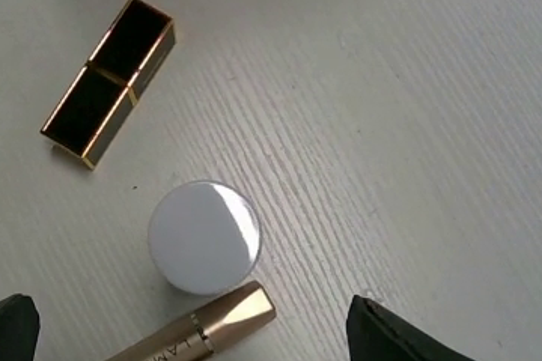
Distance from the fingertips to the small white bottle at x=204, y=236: 2.0 cm.
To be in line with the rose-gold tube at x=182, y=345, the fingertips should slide 0.8 cm left.
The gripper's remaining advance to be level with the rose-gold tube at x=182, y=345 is 4.2 cm.
